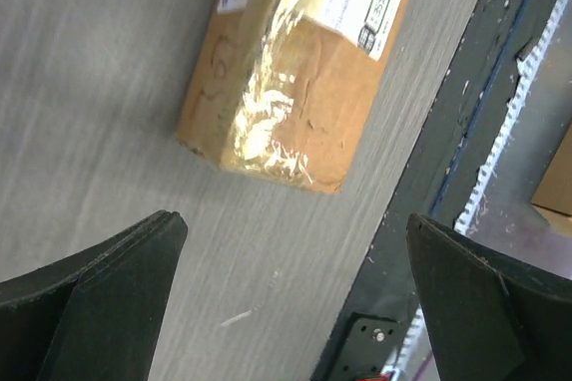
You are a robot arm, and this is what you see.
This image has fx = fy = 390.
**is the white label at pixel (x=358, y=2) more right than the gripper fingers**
yes

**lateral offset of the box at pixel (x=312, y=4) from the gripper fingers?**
right by 9 millimeters

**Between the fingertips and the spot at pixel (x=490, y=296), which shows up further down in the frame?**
the spot at pixel (x=490, y=296)

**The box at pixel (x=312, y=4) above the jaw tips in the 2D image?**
yes

